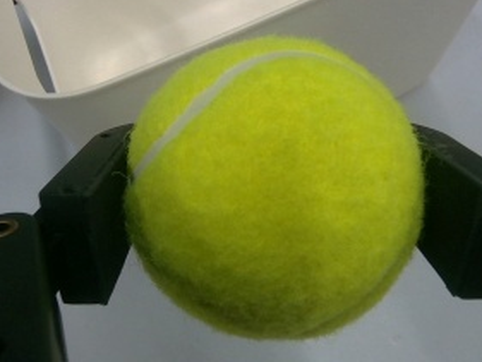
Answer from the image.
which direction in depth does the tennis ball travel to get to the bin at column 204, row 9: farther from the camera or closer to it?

farther

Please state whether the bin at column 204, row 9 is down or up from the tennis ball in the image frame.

up

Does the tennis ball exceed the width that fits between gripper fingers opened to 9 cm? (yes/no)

No

